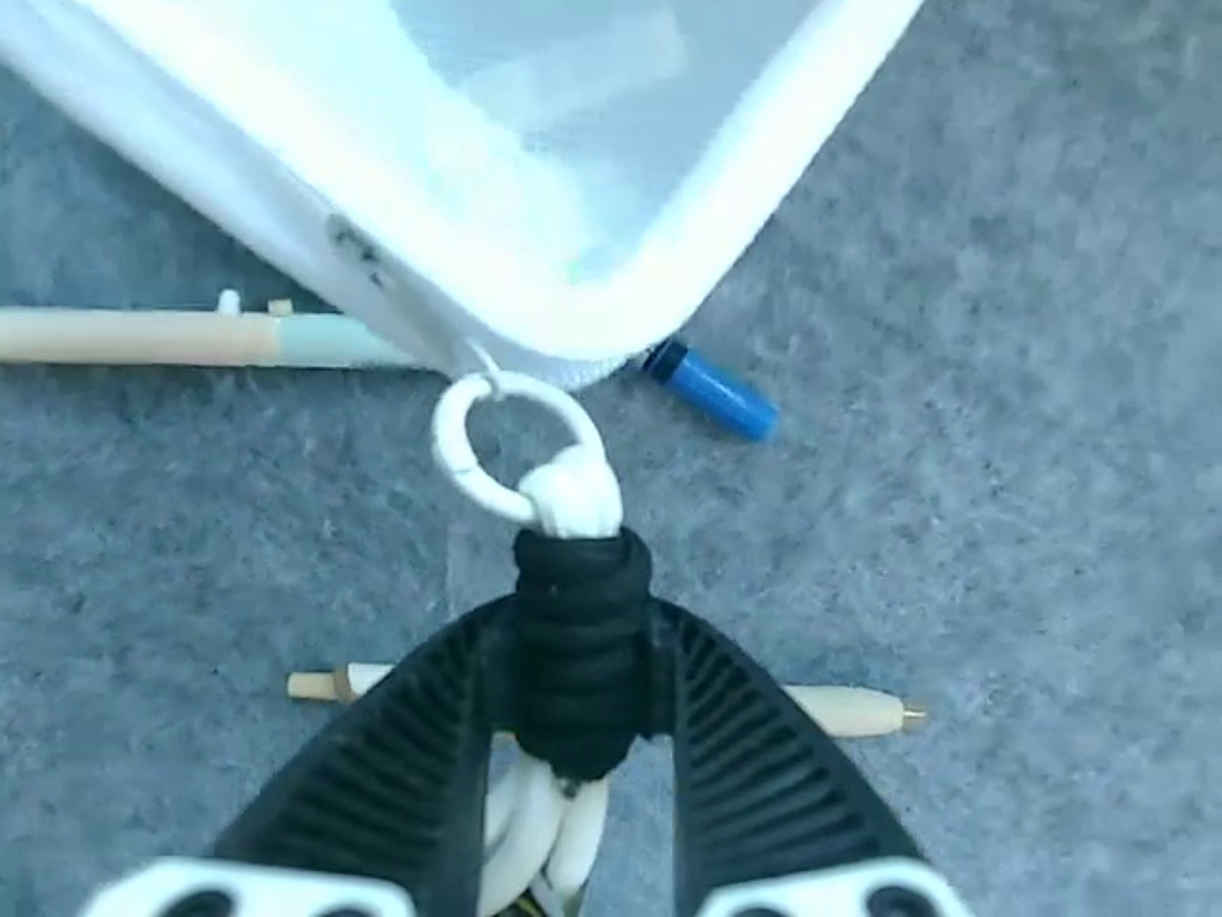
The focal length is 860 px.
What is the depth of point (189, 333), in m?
0.189
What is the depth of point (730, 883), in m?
0.079
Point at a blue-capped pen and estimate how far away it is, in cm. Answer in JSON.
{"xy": [711, 388], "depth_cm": 19.1}
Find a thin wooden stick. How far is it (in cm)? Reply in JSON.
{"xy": [841, 713], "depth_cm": 19.2}
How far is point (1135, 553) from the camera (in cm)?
20.1
